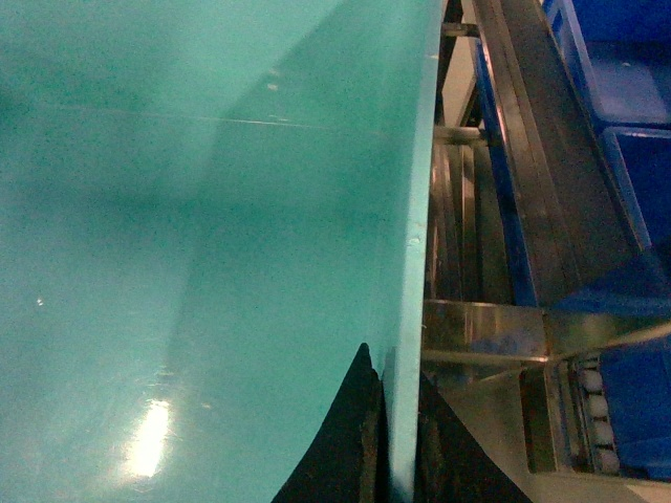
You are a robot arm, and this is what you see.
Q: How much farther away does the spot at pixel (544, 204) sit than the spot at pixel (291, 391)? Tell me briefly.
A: By about 7.2 in.
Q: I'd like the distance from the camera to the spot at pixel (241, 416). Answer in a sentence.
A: The camera is 6.6 in from the spot at pixel (241, 416).
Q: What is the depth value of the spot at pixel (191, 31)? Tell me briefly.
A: 7.1 in or so.
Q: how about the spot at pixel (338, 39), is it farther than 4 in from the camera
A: Yes
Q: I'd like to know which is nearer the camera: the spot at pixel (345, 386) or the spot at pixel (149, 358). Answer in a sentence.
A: The spot at pixel (345, 386) is in front.
